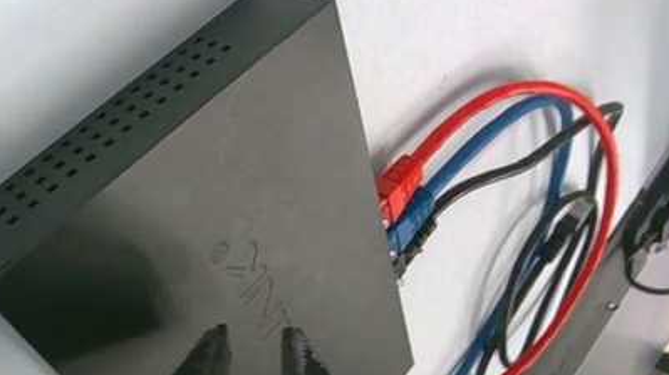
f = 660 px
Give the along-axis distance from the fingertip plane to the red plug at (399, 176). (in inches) 3.0 inches
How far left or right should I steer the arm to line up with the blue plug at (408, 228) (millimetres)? 53 millimetres to the right
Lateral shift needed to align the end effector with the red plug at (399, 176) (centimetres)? 4.8 centimetres to the right
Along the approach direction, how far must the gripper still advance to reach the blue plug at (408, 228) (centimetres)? 7.1 centimetres
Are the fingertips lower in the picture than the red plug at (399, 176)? yes
